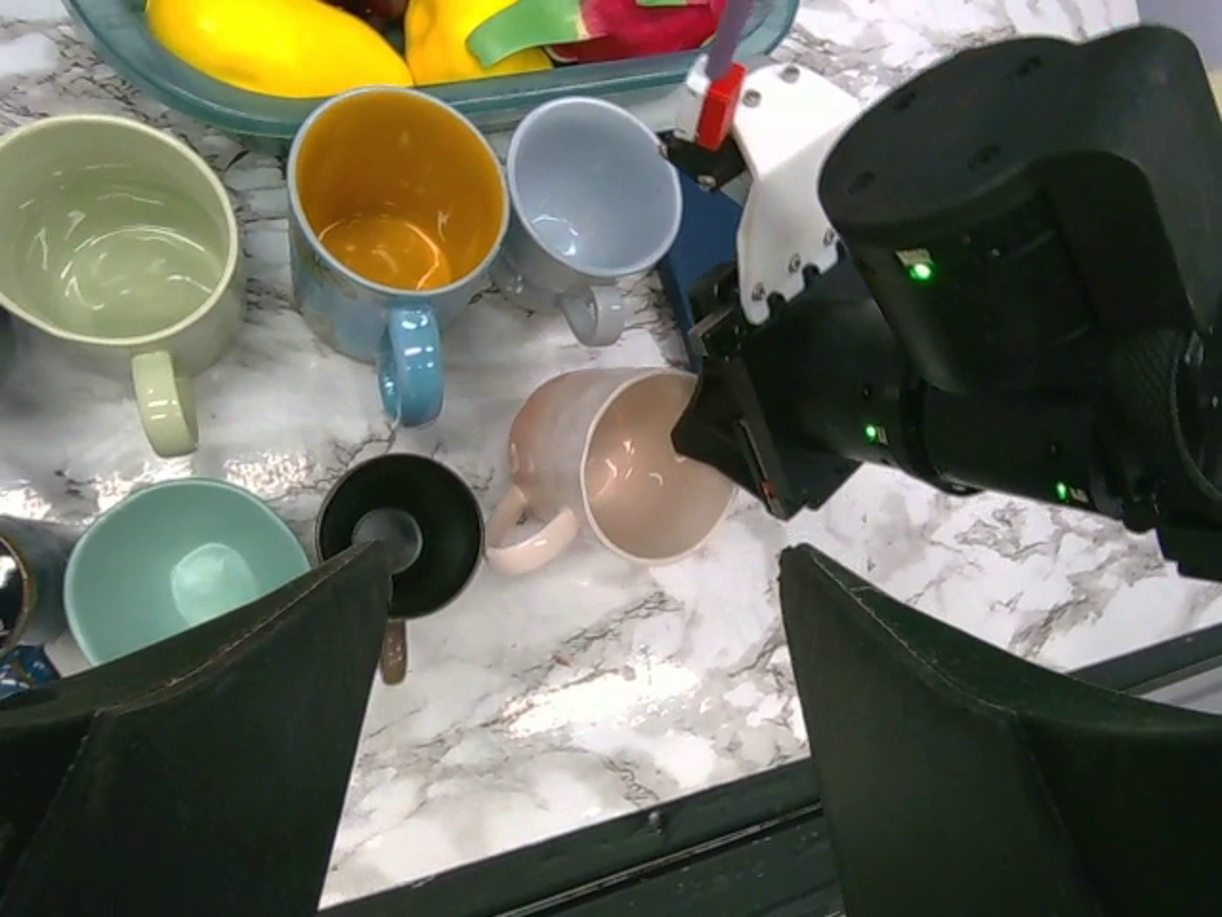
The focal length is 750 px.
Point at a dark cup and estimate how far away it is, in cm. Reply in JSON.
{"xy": [401, 501], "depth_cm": 34.2}
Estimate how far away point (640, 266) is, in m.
0.348
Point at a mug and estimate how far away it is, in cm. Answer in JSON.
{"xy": [396, 182], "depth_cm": 35.3}
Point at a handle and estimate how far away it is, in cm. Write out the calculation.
Position in the image: (163, 392)
Opposite edges: (157, 353), (174, 455)
Span in the image = sqrt((174 - 157)^2 + (455 - 353)^2) = 103 px
True span ≈ 3.9 cm
Depth = focal length * true span / span in the image = 750 * 3.9 / 103 = 28.4 cm
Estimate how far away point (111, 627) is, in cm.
29.1
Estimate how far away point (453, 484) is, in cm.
31.6
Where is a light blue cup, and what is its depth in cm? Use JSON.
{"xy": [193, 549], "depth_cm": 34.6}
